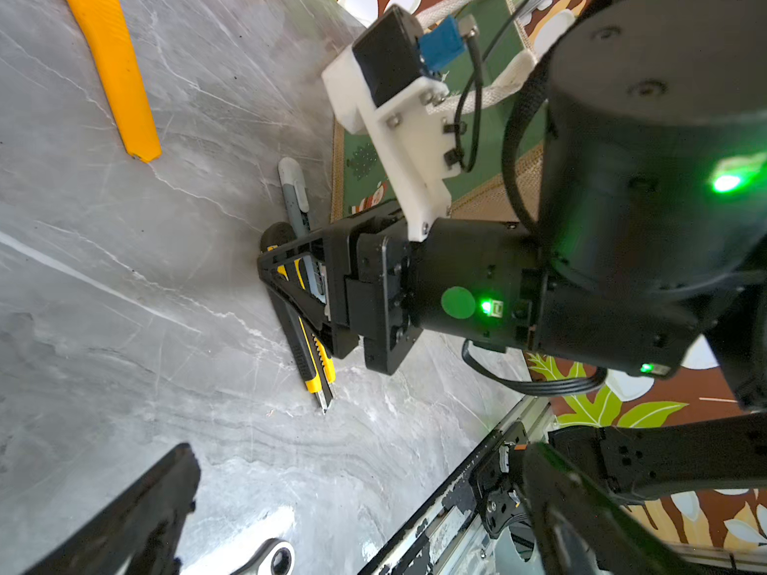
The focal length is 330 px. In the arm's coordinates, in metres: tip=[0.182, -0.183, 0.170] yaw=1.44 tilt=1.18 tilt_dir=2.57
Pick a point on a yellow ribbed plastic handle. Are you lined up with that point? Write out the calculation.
Yellow ribbed plastic handle: pixel (139, 144)
Where the gripper would land if it went straight down: (158, 472)
Error right in the image ~ -0.070 m
Error up in the image ~ 0.194 m
Image right, in the arm's axes = (cos(yaw), sin(yaw)) = (cos(1.44), sin(1.44)) = (0.130, 0.991)
Image up, in the arm's axes = (-sin(yaw), cos(yaw)) = (-0.991, 0.130)
Move = error right * image right + error up * image up = -0.070 * (0.130, 0.991) + 0.194 * (-0.991, 0.130) = (-0.201, -0.044) m
New position = tip + move = (0.182, -0.183) + (-0.201, -0.044) = (-0.019, -0.227) m
Distance to move = sqrt((-0.201)**2 + (-0.044)**2) = 0.206 m
Lined up (within 0.02 m)? 0.206 >= 0.02, so no
